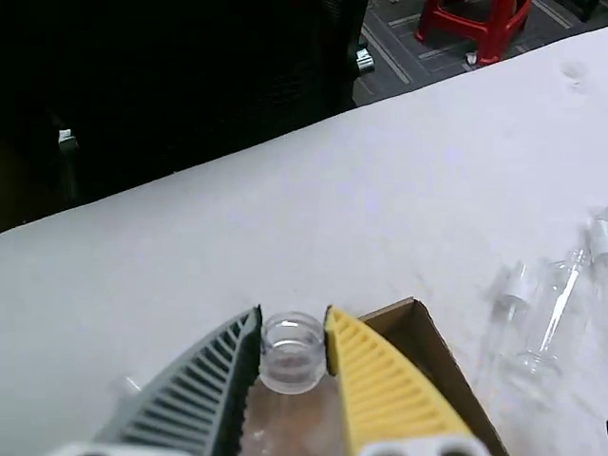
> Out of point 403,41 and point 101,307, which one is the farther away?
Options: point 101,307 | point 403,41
point 403,41
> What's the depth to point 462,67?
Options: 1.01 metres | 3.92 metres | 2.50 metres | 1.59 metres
1.59 metres
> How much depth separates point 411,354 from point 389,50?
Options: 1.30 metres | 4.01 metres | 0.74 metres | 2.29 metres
1.30 metres
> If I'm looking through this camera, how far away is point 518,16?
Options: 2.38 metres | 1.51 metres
1.51 metres
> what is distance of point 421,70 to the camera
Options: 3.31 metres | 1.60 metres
1.60 metres
